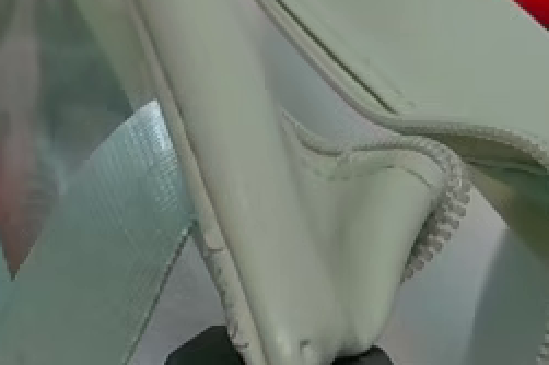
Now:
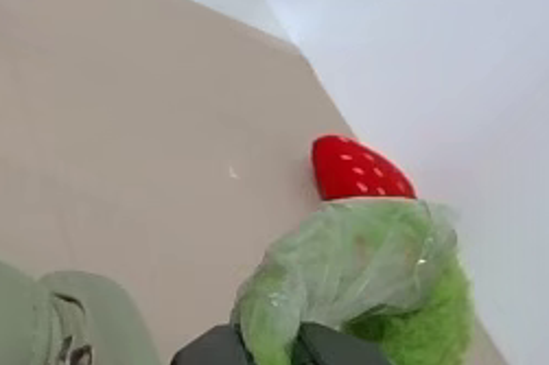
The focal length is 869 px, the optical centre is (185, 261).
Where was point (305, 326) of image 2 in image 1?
on the gripper
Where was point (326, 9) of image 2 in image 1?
out of view
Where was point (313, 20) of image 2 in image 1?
out of view
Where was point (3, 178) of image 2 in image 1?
hidden
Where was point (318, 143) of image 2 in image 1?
out of view
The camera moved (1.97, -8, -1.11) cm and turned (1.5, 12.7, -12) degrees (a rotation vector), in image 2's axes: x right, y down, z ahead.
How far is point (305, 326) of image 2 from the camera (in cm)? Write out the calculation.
Same point in image 1: it moves with the camera, so can't triangulate
Estimated depth ≈ 8.9 cm
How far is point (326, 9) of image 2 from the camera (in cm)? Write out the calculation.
Same point in image 1: out of view, so can't triangulate
Estimated depth ≈ 89.7 cm
